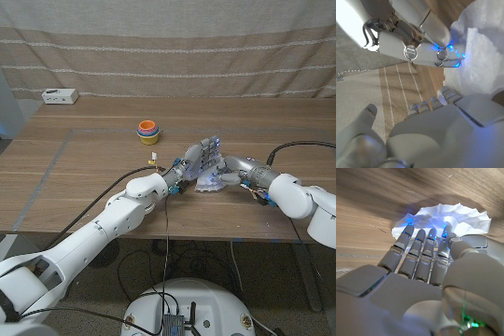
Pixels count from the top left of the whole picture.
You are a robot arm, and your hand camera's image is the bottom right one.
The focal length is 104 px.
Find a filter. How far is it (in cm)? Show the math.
Pixel: (464, 217)
Endpoints: (396, 222), (489, 218)
Size in pixels = √((489 − 396)² + (222 − 218)²) = 93 px
Real size ≈ 15.0 cm
Distance = focal length × real size / size in pixels = 104 × 15.0 / 93 = 16.8 cm
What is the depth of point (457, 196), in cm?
13.6
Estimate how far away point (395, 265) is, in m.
0.100
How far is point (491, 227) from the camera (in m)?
0.218
